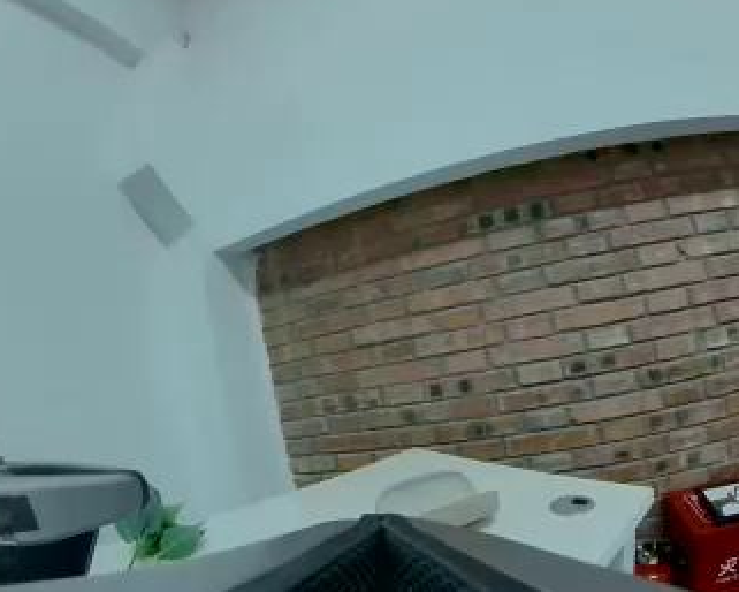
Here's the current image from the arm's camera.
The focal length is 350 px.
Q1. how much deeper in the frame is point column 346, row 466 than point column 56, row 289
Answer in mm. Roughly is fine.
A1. 293 mm

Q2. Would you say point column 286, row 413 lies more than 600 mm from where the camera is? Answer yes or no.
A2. yes

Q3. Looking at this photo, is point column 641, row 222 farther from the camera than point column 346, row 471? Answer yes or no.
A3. no

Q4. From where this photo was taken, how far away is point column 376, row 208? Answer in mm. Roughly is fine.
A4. 1015 mm

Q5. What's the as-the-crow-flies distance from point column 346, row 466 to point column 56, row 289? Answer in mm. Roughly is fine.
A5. 898 mm

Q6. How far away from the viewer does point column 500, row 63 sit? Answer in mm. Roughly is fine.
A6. 784 mm

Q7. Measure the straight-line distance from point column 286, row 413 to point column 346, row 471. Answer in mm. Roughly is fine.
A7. 262 mm

